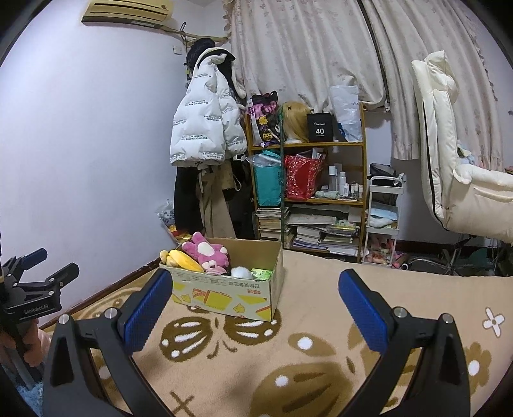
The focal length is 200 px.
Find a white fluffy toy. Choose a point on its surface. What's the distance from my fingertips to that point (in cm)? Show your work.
Where the fingertips would meet: pixel (257, 267), depth ~ 12.9 cm
White fluffy toy: pixel (241, 272), depth ~ 35.5 cm
Forward = object depth - fingertip depth = 35.5 - 12.9 = 22.6 cm
Right of the fingertips ~ -2.7 cm
Down from the fingertips ~ 7.3 cm
Straight-line distance = sqrt(forward**2 + right**2 + down**2) = sqrt(22.6**2 + (-2.7)**2 + 7.3**2) = 23.9 cm
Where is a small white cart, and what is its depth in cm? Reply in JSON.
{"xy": [383, 221], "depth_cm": 90.7}
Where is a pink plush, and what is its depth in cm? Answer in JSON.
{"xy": [207, 253], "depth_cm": 45.5}
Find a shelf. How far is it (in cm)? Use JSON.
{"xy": [323, 200], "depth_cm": 108.4}
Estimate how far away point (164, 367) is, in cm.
24.7
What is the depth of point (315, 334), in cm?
30.7
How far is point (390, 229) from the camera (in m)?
0.893
